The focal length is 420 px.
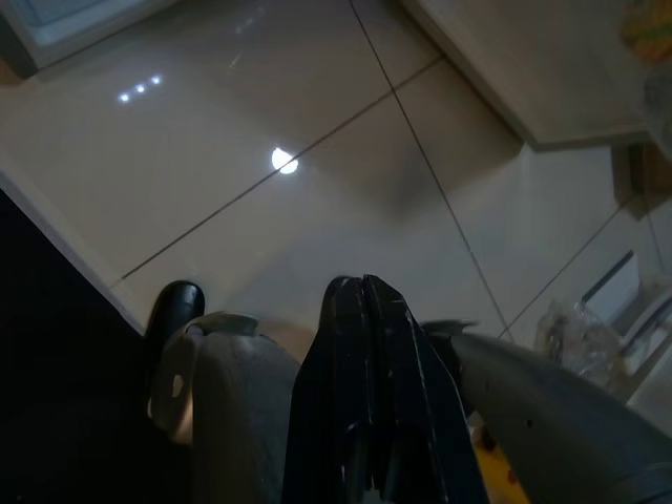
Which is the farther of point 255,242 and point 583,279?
point 583,279

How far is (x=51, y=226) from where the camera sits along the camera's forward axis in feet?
1.649

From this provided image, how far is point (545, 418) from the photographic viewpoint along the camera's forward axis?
0.301 m

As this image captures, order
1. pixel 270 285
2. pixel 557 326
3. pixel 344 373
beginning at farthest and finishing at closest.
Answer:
1. pixel 557 326
2. pixel 270 285
3. pixel 344 373

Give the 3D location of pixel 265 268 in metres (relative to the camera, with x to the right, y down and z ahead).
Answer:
(-0.113, 0.027, 0.663)

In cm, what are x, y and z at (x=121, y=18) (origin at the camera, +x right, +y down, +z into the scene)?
(-26.4, -28.5, 50.5)

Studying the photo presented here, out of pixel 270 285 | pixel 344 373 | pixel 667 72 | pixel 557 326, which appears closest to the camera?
pixel 344 373

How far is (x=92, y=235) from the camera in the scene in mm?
539

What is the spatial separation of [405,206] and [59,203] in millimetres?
551

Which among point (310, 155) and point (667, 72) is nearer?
point (667, 72)

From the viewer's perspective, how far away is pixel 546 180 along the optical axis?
3.143 ft

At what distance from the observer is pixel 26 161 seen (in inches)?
19.51

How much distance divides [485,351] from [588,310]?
0.808m

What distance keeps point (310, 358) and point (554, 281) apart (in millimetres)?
1076

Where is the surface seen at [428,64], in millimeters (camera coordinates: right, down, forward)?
(174, -352, 784)

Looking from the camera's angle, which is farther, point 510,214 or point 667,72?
point 510,214

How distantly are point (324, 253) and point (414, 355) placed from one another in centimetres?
63.9

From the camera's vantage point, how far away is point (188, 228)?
60.6 cm

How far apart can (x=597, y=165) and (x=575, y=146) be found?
12.71 inches

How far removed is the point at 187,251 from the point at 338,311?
0.564 metres

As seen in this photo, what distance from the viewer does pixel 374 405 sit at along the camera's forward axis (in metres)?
0.069

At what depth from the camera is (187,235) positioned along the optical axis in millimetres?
606

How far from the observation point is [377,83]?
28.85 inches
